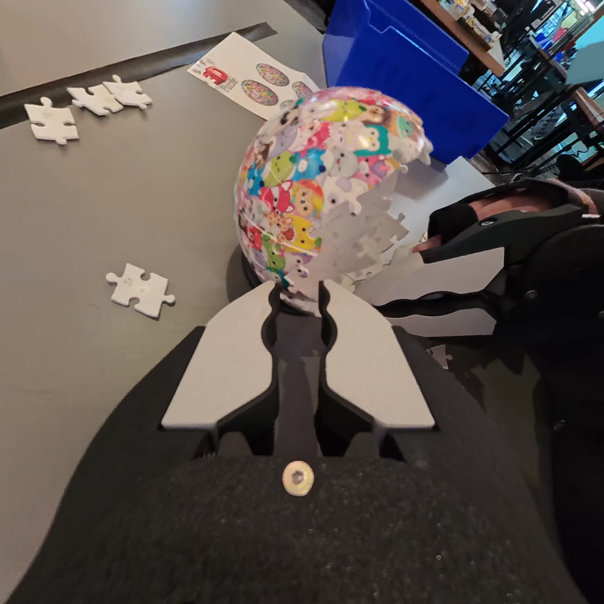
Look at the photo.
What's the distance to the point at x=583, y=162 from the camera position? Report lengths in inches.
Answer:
97.4 in
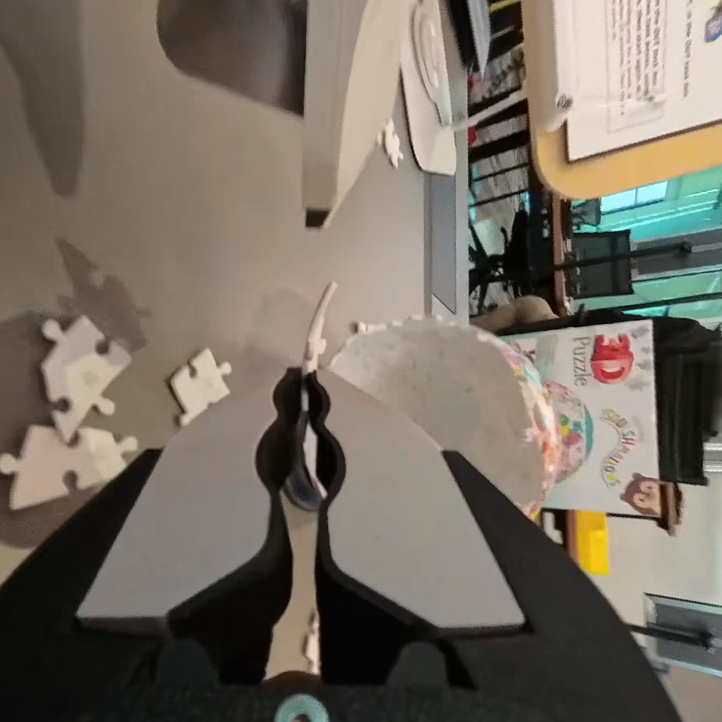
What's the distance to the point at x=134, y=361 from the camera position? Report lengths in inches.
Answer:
6.6 in
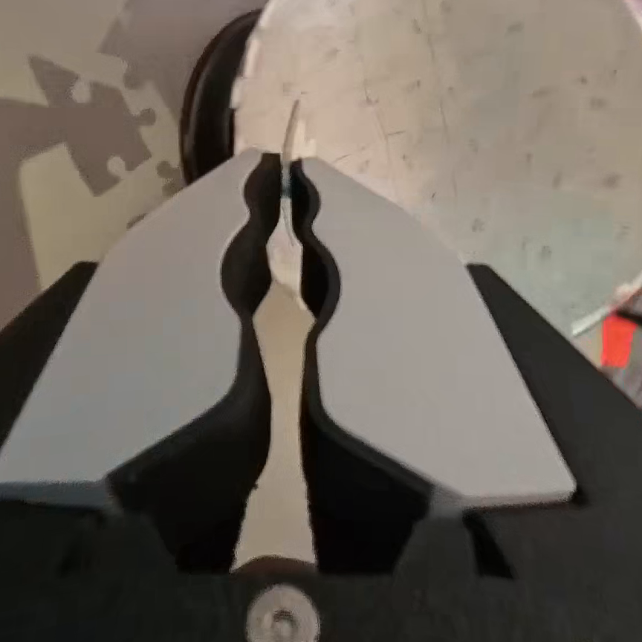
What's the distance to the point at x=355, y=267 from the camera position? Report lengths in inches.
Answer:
3.7 in
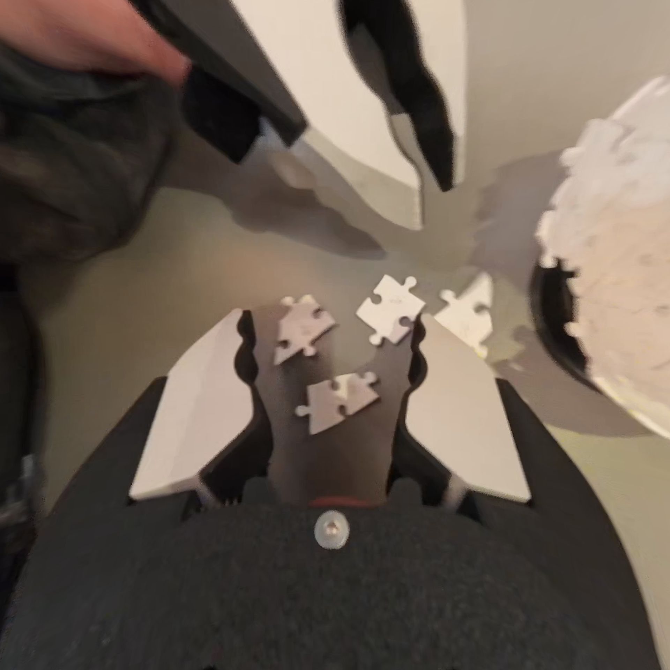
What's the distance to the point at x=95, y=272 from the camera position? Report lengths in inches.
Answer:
7.9 in
